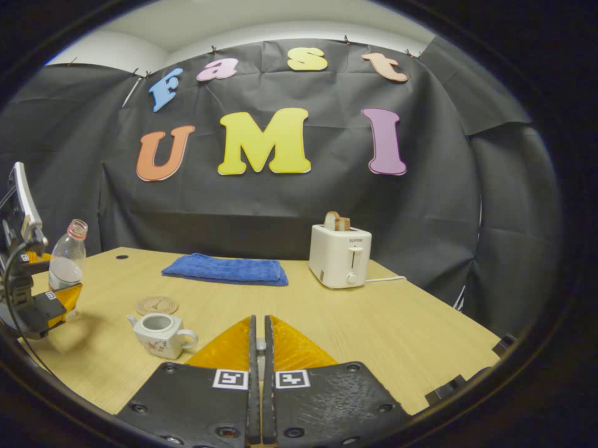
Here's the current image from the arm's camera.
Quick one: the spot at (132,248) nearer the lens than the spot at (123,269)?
No
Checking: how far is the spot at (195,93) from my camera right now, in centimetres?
69.2 centimeters
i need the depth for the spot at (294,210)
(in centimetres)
69.9 centimeters
